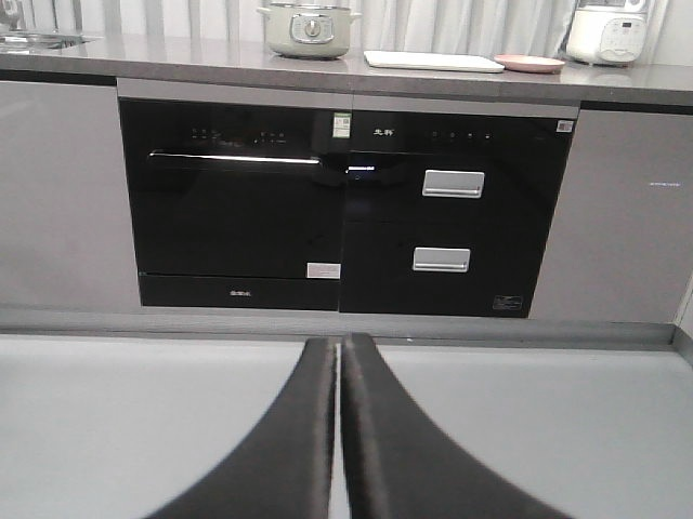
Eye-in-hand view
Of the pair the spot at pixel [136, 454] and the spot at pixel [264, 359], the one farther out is the spot at pixel [264, 359].
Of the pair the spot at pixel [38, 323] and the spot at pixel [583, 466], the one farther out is the spot at pixel [38, 323].
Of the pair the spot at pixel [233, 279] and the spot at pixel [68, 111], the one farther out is the spot at pixel [233, 279].
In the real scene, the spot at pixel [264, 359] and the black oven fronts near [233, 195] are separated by 49 centimeters, point to point.
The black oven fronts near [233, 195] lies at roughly 146 centimeters from the camera.
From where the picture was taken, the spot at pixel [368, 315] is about 166 centimeters away.
